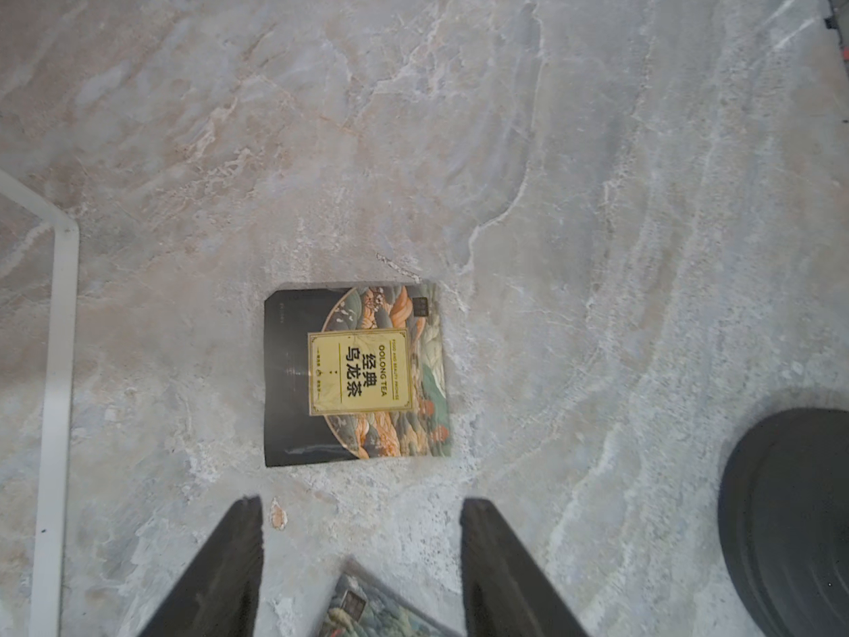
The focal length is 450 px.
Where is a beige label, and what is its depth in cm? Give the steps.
Location: (359, 363)
Opposite edges: (311, 374), (409, 368)
Size in pixels = sqrt((409 - 311)^2 + (374 - 368)^2) = 98 px
True size ≈ 5.0 cm
Distance from the camera = focal length * true size / size in pixels = 450 * 5.0 / 98 = 23.0 cm
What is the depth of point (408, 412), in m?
0.226
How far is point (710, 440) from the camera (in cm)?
22.8
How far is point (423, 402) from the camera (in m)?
0.228
